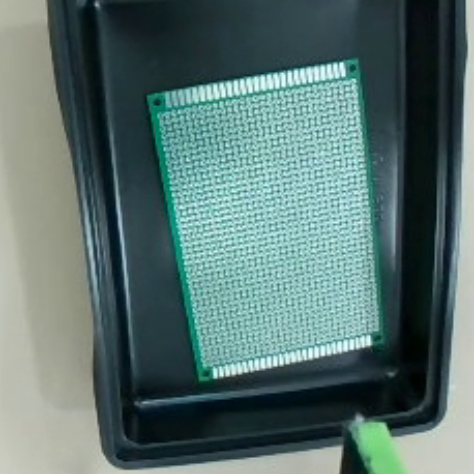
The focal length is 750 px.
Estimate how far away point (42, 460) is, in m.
0.31
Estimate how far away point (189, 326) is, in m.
0.29
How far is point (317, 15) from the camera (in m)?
0.26
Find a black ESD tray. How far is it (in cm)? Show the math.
Pixel: (158, 19)
Edge pixels: (81, 212), (457, 186)
Apparent size = sqrt((457 - 81)**2 + (212 - 186)**2) = 377 px
Physical size ~ 13.2 cm
Distance = focal length * physical size / apparent size = 750 * 13.2 / 377 = 26.3 cm
